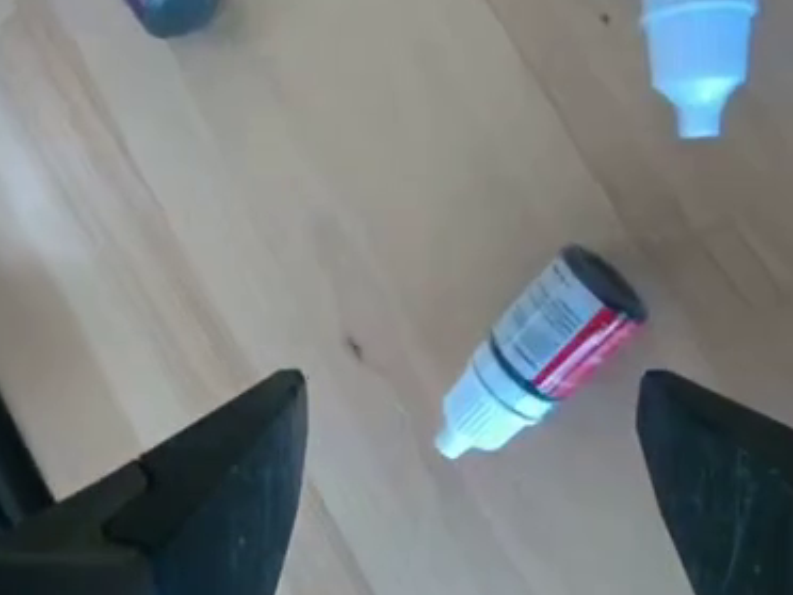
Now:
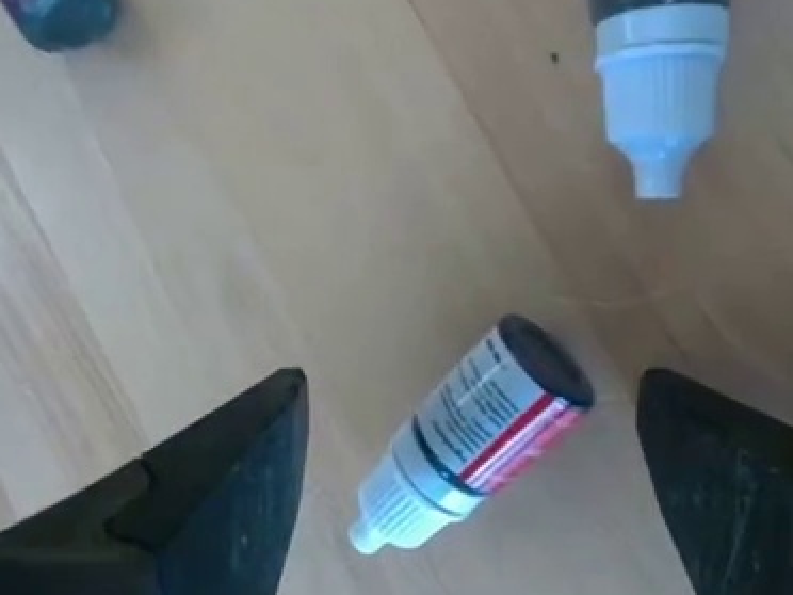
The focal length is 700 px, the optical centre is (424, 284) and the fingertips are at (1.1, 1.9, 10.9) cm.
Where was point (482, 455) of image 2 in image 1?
[552, 363]
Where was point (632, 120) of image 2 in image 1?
[674, 69]
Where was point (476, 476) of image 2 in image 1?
[547, 383]
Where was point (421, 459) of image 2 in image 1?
[498, 370]
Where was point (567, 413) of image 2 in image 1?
[625, 324]
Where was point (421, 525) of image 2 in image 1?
[499, 429]
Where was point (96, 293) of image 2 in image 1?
[205, 250]
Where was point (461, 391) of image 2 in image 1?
[532, 309]
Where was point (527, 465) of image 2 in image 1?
[591, 372]
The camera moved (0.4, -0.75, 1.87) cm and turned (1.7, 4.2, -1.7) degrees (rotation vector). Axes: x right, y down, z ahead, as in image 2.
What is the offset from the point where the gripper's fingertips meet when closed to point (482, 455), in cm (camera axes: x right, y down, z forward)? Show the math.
Same point in image 1: (552, 363)
Lens distortion: small
Corrected for the turn = (552, 363) rotated by (-1.7, -4.2, 1.7) degrees = (497, 386)
Parallax in y = 386 - 455 = -69 px
Pixels from centre = 386 - 284 = 102 px
Depth = (focal length * move down - pixels from centre * move ahead) / parallax = (700 * (-0.75) - 102 * 1.87) / (-69) = (-525 - 190.74) / (-69) = -715.74 / (-69) = 10.4 cm
Right of the camera = (x - centre x) * depth / focal length = (482 - 424) * 10.4 / 700 = 0.9 cm
Down from the camera = (y - centre y) * depth / focal length = (455 - 284) * 10.4 / 700 = 2.5 cm
From the fingertips = (right, down, depth) - fingertips = (0.9, 2.5, 10.4) - (1.1, 1.9, 10.9) = (-0.2, 0.6, -0.5) cm
Would closing now pinch that exact spot? yes
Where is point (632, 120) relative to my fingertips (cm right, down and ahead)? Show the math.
Same point in image 1: (674, 69)
Lens distortion: small, but the shift is too small to rely on once the turn is undone
Depth ≈ 9.2 cm
Right of the camera = (x - centre x) * depth / focal length = (632 - 424) * 9.2 / 700 = 2.7 cm
Down from the camera = (y - centre y) * depth / focal length = (120 - 284) * 9.2 / 700 = -2.2 cm
From the fingertips = (right, down, depth) - fingertips = (2.7, -2.2, 9.2) - (1.1, 1.9, 10.9) = (1.6, -4.1, -1.7) cm
Would closing now pinch that exact spot? no
